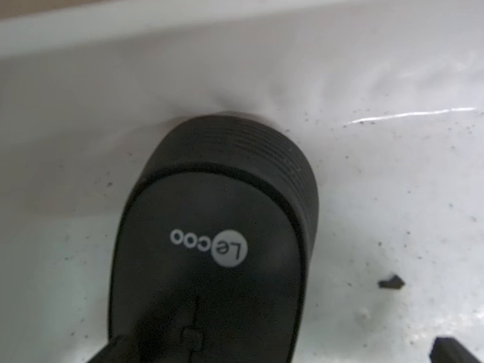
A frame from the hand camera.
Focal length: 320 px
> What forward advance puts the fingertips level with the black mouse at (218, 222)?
Along the gripper's pointing direction, the black mouse at (218, 222) lies ahead of the fingertips by 5 millimetres.
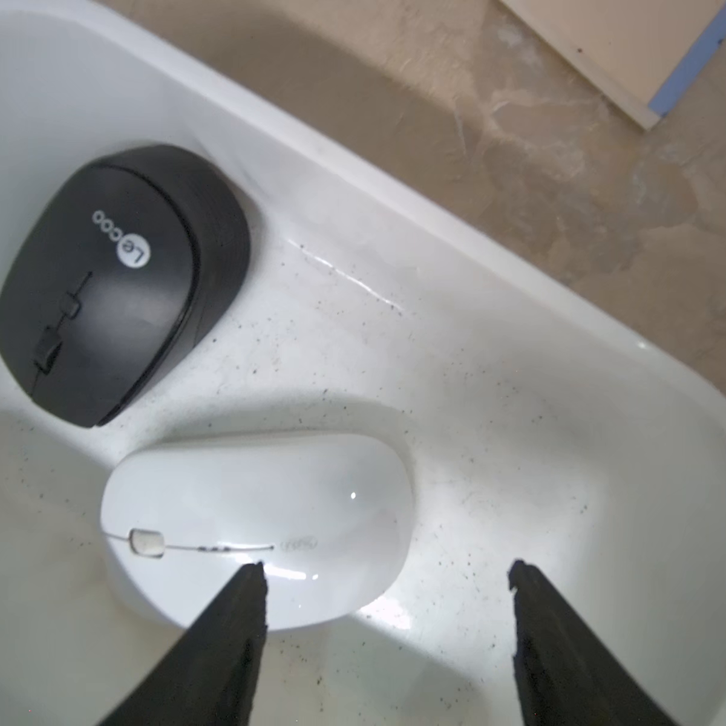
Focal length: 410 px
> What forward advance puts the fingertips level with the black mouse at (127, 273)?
Along the gripper's pointing direction, the black mouse at (127, 273) lies ahead of the fingertips by 63 millimetres.
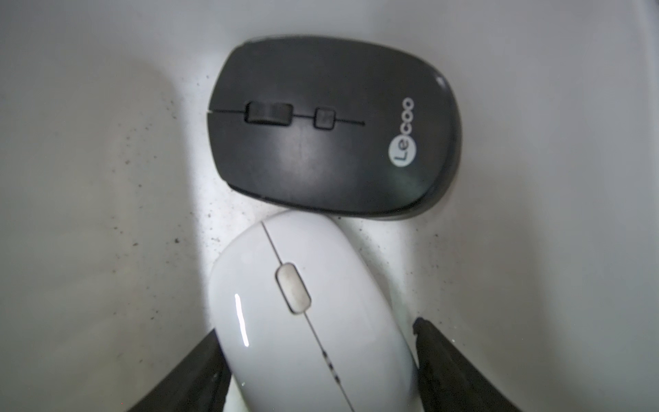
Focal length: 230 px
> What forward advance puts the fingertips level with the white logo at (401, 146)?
Along the gripper's pointing direction, the white logo at (401, 146) lies ahead of the fingertips by 15 millimetres.
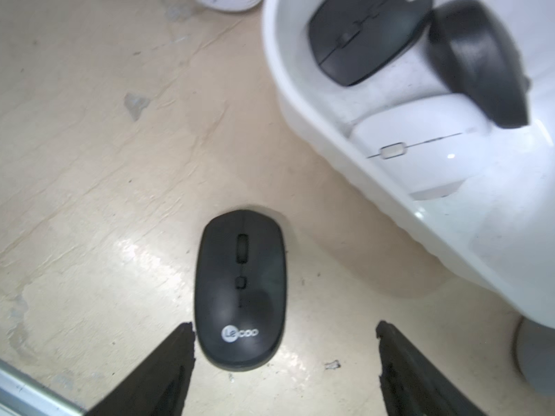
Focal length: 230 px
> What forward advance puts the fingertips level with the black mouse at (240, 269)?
Along the gripper's pointing direction, the black mouse at (240, 269) lies ahead of the fingertips by 51 millimetres.
